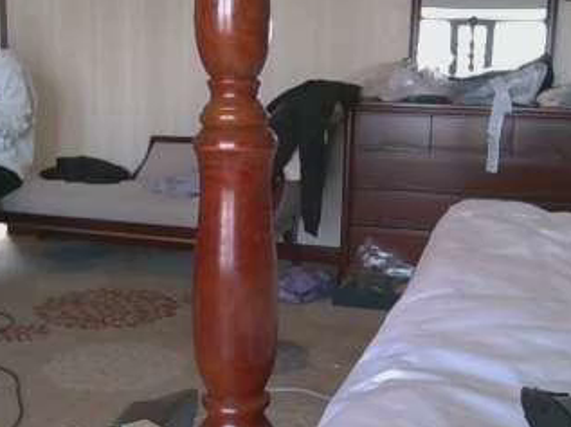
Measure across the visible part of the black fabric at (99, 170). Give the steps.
True span ≈ 42.0 cm
Edge pixels: (53, 166), (130, 174)
Apparent span = sqrt((130 - 53)^2 + (174 - 166)^2) = 77 px
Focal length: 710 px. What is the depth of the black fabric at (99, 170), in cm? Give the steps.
Distance from the camera = focal length * true span / apparent span = 710 * 42.0 / 77 = 387.3 cm
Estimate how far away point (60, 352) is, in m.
2.389
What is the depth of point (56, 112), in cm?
411.0
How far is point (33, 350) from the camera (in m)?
2.394
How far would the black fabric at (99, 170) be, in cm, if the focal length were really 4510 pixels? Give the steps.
Distance from the camera = focal length * true span / apparent span = 4510 * 42.0 / 77 = 2460.0 cm
